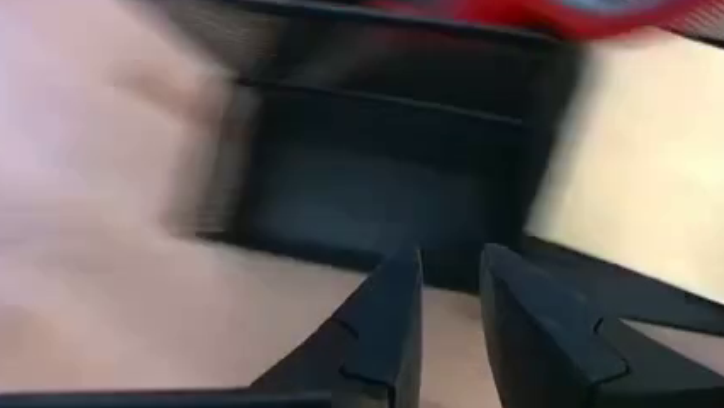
The range from the camera to point (x=167, y=300) is 8.4 in.
The range from the camera to point (x=124, y=293) is 8.5 in.
The range from the camera to point (x=582, y=322) is 2.9 in.
The range from the camera to point (x=401, y=356) is 2.6 in.
The range from the camera to point (x=435, y=218) is 8.0 in.
The range from the camera to point (x=260, y=175) is 8.4 in.
